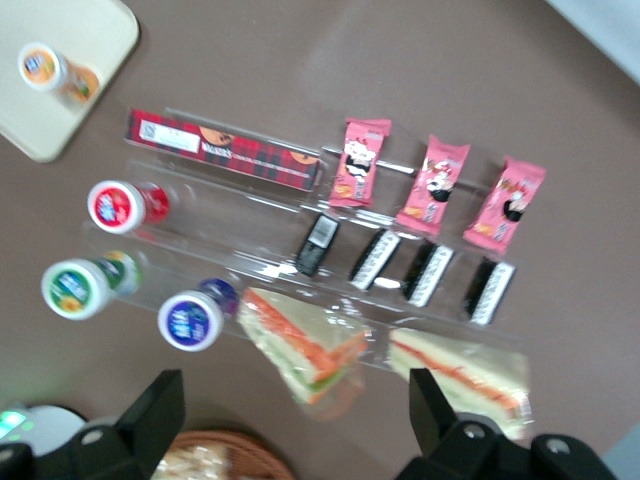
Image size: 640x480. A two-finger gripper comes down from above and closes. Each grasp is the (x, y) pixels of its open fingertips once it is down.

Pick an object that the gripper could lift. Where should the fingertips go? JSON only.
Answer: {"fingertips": [[467, 195], [530, 213]]}

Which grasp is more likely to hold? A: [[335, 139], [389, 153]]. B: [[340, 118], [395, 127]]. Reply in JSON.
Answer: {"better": "A", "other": "off_balance"}

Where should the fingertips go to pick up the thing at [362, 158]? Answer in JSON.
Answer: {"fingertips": [[336, 149], [380, 180]]}

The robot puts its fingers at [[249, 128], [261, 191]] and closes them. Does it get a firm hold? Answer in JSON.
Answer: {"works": true}

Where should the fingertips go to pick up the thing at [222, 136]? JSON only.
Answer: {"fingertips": [[222, 176], [234, 128]]}

